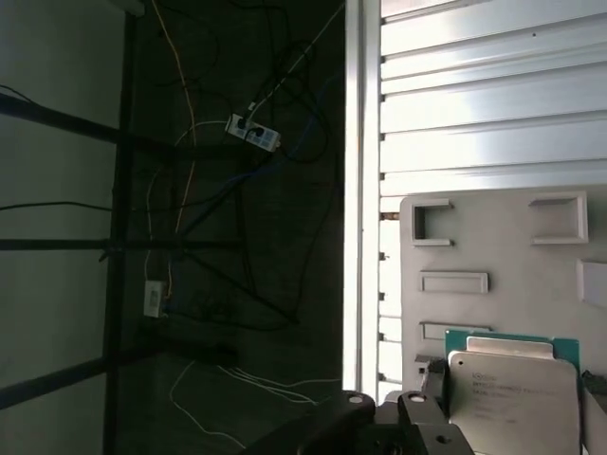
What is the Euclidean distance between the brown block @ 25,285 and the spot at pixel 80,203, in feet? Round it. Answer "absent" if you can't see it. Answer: absent
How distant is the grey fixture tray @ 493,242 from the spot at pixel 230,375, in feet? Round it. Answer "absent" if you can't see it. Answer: 4 feet
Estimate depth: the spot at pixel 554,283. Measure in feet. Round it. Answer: 1 foot
